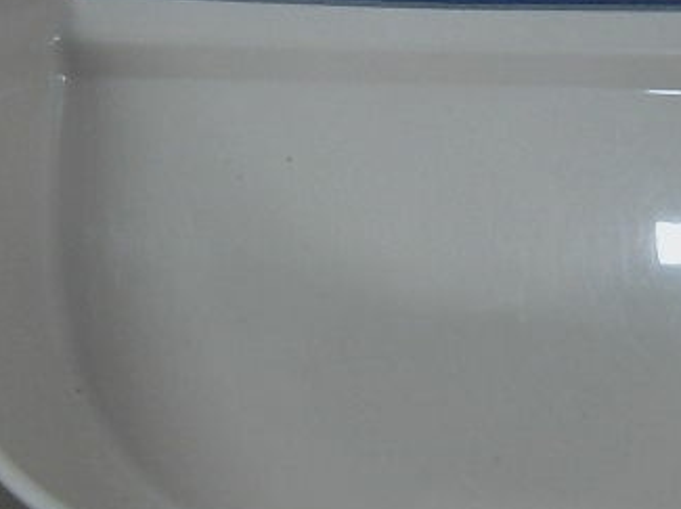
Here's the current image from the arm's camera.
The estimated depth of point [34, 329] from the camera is 22.2 centimetres.
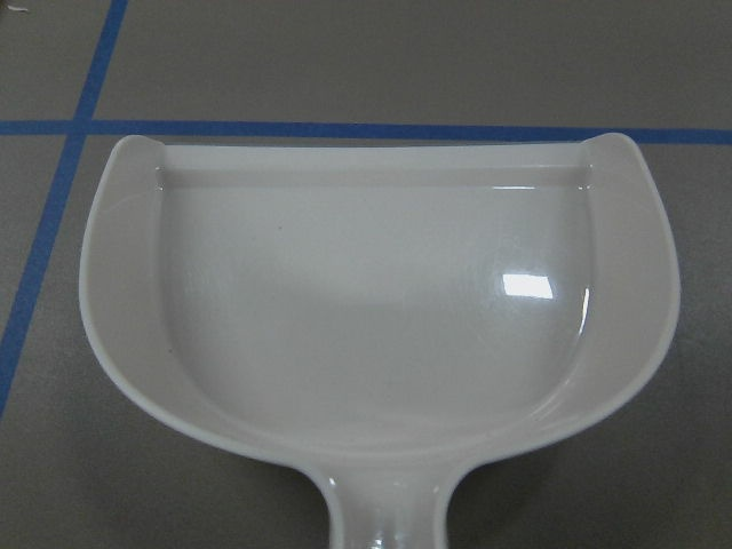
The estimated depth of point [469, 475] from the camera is 20.6 centimetres.
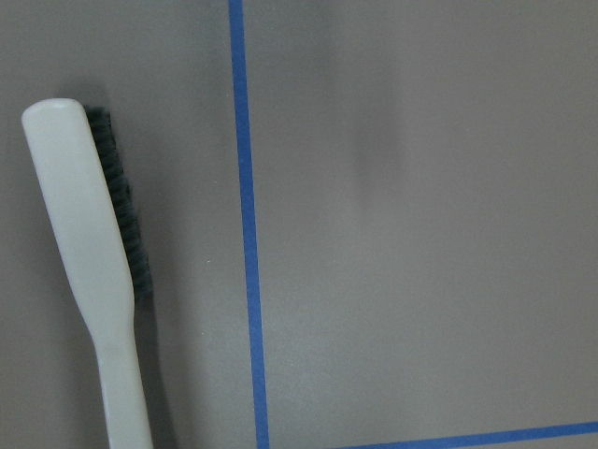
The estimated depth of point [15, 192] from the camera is 31.4 centimetres.
